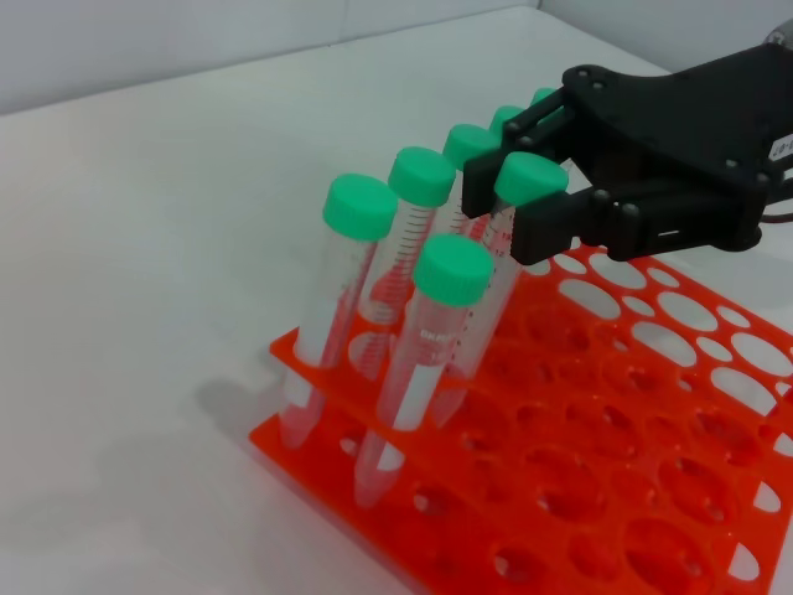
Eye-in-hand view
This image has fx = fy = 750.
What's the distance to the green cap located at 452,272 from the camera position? 20.0 centimetres.
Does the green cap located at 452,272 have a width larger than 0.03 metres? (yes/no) No.
